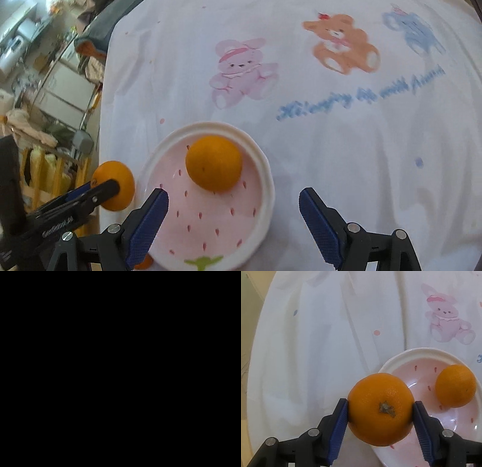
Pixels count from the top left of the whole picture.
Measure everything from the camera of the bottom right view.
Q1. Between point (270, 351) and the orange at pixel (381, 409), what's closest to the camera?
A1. That's the orange at pixel (381, 409).

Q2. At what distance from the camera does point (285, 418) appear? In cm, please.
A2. 17.1 cm, roughly.

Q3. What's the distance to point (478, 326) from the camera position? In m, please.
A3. That's 0.251 m.

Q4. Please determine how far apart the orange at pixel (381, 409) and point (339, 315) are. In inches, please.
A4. It comes to 7.5 in.

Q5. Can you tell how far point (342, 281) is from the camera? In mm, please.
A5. Point (342, 281) sits about 271 mm away.

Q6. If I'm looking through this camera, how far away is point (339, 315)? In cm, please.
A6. It's roughly 24.4 cm from the lens.

